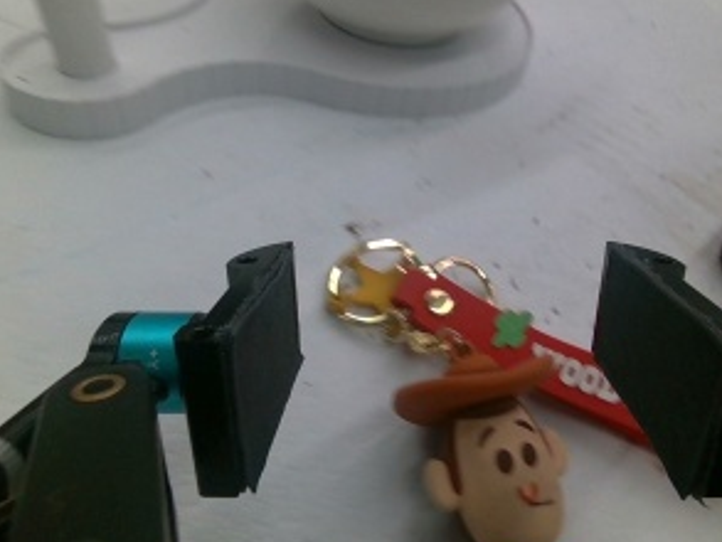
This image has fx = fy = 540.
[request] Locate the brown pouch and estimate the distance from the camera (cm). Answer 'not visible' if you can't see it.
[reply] not visible
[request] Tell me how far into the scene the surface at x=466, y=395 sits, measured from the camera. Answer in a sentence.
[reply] That's 12.3cm.
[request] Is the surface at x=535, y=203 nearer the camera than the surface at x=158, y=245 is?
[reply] no
